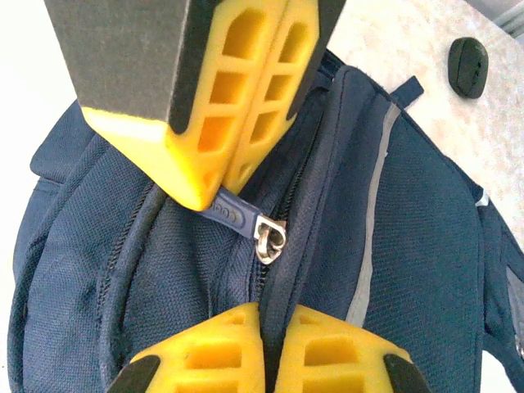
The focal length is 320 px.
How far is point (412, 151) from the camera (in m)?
0.214
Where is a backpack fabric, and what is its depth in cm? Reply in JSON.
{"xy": [401, 249], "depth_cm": 16.8}
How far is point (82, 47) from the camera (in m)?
0.069
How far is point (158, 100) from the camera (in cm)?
6.4
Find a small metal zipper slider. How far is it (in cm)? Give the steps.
Location: (230, 210)
Edges: (215, 196), (283, 249)
Span in pixels = sqrt((283 - 215)^2 + (249 - 196)^2) = 86 px
True span: about 2.5 cm
Depth = focal length * true span / span in pixels = 320 * 2.5 / 86 = 9.3 cm
